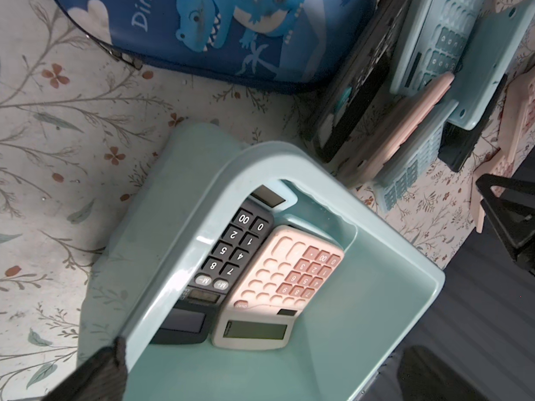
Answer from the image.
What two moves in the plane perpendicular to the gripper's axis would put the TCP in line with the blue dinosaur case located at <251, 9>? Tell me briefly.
You'd move 0.004 metres left and 0.103 metres up.

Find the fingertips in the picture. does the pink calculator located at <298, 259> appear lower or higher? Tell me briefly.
The pink calculator located at <298, 259> is higher in the picture.

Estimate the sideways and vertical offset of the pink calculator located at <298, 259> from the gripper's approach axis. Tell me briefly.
Shift 0.044 metres right and 0.114 metres down.

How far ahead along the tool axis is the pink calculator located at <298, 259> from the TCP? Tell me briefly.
Estimated 0.191 metres.

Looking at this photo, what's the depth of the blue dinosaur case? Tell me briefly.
0.192 metres, roughly.

